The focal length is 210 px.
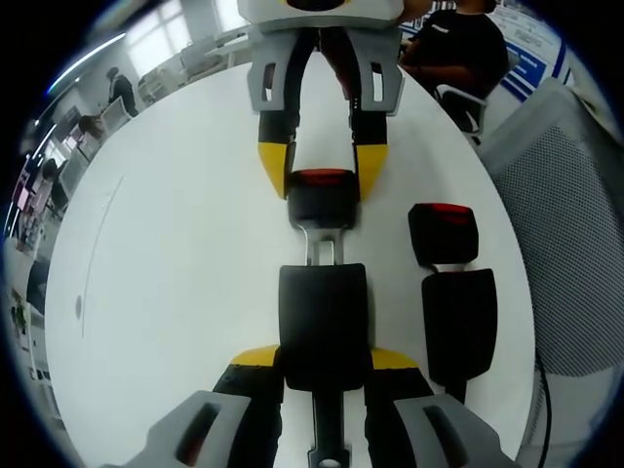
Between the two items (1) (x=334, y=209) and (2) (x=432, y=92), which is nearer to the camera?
(1) (x=334, y=209)

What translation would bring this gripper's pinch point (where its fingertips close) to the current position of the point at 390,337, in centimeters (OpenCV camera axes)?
(4.4, 0.2, 1.1)

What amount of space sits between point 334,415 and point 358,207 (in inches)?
5.92

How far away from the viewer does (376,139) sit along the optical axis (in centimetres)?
12.2

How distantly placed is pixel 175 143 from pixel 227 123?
3.61 inches

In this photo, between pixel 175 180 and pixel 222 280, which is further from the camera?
pixel 175 180

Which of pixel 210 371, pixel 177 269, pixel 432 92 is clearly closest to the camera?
pixel 210 371

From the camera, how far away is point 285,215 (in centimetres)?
16.6

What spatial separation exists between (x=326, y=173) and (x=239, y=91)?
31.6 centimetres

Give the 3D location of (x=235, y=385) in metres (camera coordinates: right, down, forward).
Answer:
(-0.034, 0.054, 0.064)

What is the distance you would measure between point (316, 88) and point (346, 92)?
0.202m

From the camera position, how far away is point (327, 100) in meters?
0.239

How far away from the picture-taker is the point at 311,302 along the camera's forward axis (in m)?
0.104

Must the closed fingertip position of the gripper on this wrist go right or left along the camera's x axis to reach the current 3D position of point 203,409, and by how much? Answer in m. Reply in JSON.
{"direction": "left", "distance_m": 0.045}

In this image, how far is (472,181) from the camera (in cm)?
17.7

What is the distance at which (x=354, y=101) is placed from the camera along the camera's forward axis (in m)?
0.110

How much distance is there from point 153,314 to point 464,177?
341 millimetres

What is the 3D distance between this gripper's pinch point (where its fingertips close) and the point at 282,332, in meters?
0.032

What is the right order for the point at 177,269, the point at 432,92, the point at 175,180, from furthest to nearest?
the point at 432,92, the point at 175,180, the point at 177,269

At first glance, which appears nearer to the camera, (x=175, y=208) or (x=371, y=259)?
(x=371, y=259)

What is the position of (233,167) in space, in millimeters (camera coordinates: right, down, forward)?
(-92, -86, 193)

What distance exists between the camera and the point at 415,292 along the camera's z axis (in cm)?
13.7

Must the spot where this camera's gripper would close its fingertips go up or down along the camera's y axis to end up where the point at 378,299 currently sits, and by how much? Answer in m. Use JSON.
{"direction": "up", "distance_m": 0.023}

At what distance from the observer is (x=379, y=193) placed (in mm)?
171

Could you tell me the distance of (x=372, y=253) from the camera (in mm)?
150

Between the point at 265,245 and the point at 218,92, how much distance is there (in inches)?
15.32

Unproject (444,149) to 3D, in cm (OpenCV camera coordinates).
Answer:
(14.6, -11.8, 19.5)
